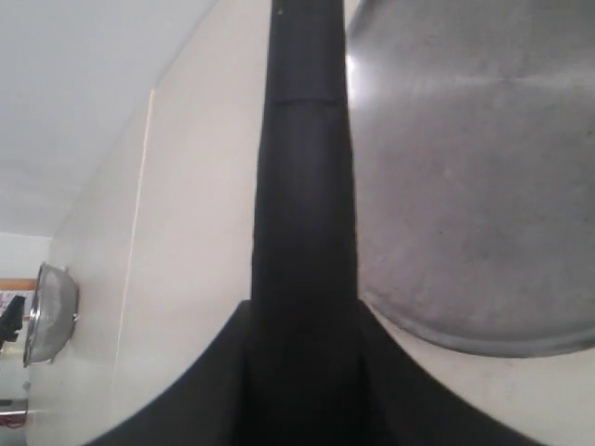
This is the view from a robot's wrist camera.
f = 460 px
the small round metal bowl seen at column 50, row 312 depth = 91.7 cm
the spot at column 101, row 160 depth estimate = 96.9 cm
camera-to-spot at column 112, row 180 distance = 86.9 cm
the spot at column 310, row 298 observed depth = 7.9 cm
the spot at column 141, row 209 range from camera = 64.4 cm
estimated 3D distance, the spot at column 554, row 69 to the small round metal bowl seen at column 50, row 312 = 98.7 cm
